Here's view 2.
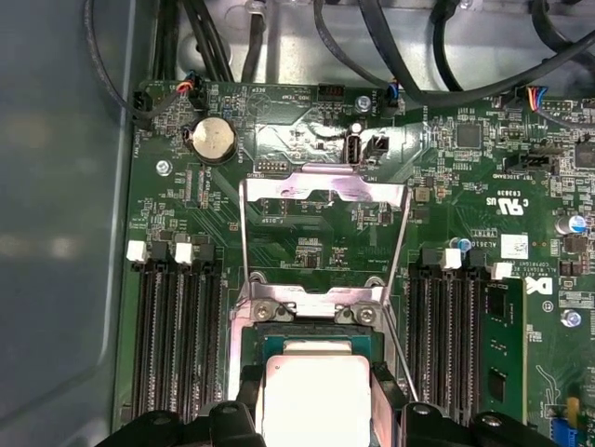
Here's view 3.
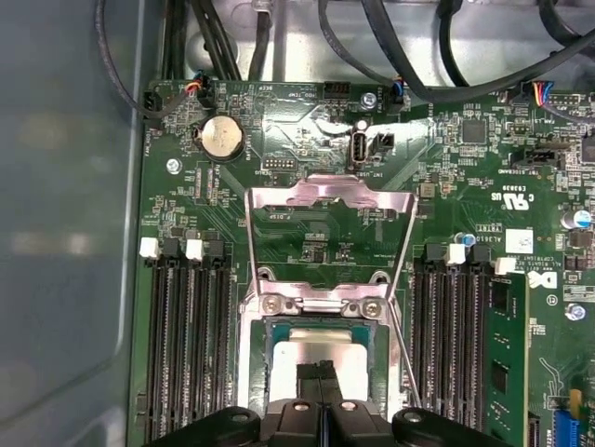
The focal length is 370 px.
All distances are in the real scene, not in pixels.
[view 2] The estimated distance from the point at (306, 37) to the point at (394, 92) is 6.7 cm.
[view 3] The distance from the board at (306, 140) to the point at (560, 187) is 12.5 cm.
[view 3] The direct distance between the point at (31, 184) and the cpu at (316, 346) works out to 12.6 cm.
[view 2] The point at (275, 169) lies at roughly 17.7 cm from the camera.
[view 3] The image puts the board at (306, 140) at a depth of 18.1 cm.
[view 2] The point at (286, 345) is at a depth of 15.4 cm.
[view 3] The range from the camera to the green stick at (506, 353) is 15.2 cm.
